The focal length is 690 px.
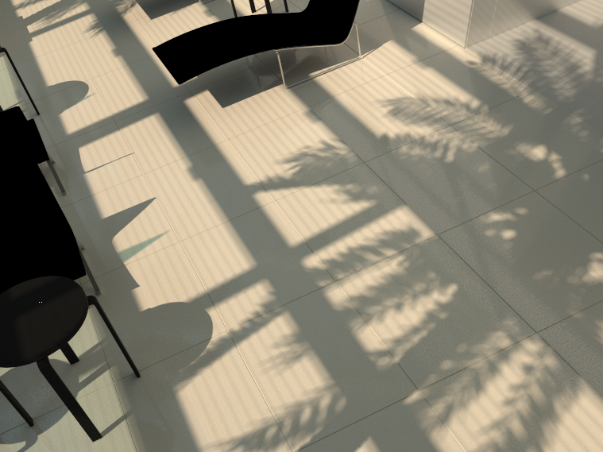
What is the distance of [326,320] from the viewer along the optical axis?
4.54m

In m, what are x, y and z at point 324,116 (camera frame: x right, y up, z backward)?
(0.21, 0.97, -6.54)

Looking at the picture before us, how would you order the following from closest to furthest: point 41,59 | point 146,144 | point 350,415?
point 350,415, point 146,144, point 41,59

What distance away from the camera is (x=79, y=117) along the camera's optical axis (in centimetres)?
745

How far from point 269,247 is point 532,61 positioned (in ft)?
10.3

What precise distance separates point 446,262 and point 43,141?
14.6ft

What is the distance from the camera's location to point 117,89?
779 centimetres

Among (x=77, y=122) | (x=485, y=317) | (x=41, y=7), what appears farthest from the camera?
(x=41, y=7)

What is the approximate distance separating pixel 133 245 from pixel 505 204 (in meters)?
2.88

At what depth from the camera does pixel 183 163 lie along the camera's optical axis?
21.0 ft

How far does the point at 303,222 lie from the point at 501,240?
1491 millimetres

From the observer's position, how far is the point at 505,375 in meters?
3.93

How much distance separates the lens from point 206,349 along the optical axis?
455 centimetres

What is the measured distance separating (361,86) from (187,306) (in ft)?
9.85

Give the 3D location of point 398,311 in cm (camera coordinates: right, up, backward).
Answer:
(63, -56, -448)

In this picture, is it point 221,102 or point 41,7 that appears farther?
point 41,7

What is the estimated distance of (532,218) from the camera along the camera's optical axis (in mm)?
4945

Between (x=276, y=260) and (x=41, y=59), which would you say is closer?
(x=276, y=260)

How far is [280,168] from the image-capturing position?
6026mm

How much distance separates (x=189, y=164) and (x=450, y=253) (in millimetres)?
2648

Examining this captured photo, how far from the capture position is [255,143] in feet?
21.0

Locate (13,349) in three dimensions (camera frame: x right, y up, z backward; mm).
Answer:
(-1576, -670, -3757)

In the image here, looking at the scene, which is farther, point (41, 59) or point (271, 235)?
point (41, 59)
